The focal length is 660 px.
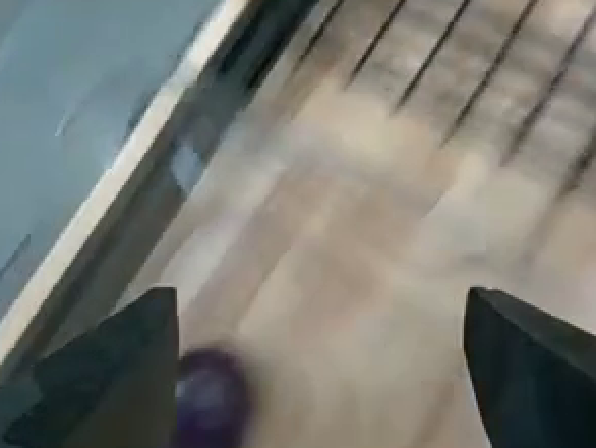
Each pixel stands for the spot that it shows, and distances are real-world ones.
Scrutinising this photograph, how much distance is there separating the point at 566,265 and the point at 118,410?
0.739ft

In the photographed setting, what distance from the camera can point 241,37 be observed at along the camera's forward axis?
29.1 centimetres

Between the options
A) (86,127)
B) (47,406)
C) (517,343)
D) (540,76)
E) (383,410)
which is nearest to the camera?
(47,406)

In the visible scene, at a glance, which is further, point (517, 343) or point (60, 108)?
point (60, 108)

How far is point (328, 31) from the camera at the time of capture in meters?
0.303

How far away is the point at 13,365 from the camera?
0.271 m

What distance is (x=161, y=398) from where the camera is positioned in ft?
0.304

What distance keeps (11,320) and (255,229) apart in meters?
0.113

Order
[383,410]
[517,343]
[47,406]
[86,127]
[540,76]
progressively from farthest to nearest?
[86,127] → [540,76] → [383,410] → [517,343] → [47,406]

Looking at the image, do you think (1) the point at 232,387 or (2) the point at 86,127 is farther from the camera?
(2) the point at 86,127

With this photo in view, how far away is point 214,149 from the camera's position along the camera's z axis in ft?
0.979

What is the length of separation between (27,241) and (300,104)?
40.28 inches

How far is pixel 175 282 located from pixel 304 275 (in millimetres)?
56

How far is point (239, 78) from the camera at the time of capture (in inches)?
11.58

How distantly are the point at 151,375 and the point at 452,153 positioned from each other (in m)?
0.217

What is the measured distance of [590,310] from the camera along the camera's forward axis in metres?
0.257

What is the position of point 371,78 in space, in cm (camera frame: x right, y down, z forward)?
(3.2, -6.5, 29.5)

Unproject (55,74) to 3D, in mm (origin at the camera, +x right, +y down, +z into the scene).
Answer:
(-482, -297, 1274)

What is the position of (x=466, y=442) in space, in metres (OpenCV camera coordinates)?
(0.062, 0.081, 0.251)

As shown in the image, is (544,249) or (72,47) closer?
(544,249)

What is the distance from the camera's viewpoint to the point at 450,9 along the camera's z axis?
297 millimetres

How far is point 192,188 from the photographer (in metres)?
0.294

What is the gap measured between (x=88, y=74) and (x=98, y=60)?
0.114 ft
